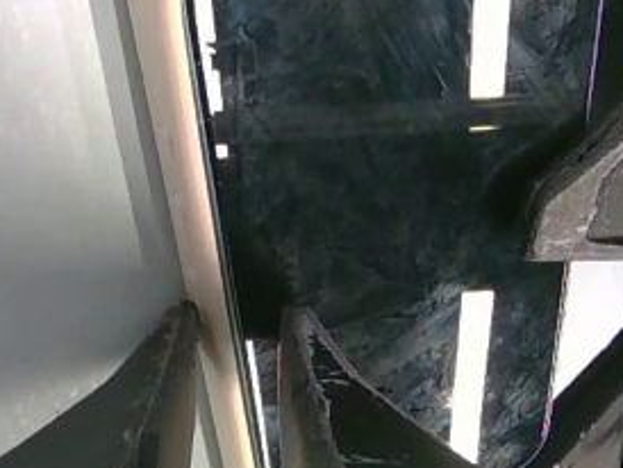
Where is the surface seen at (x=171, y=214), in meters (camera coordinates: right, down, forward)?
(-0.022, -0.003, 0.136)

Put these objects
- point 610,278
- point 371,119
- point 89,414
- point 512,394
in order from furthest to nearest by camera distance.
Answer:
point 610,278 > point 512,394 > point 371,119 > point 89,414

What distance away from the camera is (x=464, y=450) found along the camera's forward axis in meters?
0.198

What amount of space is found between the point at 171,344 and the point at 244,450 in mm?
50

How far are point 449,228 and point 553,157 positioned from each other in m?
0.024

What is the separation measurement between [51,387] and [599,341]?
25.1 centimetres

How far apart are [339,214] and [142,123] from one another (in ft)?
0.120

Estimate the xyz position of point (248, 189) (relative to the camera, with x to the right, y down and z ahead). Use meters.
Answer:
(-0.010, -0.007, 0.133)

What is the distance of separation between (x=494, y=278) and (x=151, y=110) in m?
0.082

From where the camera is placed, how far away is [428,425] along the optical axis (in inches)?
7.40

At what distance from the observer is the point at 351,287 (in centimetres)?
15.6

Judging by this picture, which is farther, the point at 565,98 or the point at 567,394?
the point at 567,394

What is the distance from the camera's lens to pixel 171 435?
0.090m

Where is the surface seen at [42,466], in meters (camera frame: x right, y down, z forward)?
(-0.025, 0.021, 0.080)

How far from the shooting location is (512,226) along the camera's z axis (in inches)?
6.77

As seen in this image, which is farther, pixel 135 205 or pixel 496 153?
pixel 496 153

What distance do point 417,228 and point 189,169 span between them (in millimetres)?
48

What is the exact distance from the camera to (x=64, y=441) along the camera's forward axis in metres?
0.087

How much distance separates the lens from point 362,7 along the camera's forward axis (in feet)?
0.423

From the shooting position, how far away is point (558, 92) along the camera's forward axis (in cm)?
16.0

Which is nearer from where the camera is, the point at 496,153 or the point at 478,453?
the point at 496,153

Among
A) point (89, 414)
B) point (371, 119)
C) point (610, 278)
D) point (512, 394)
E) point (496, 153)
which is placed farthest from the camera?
point (610, 278)

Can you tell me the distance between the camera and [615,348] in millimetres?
372
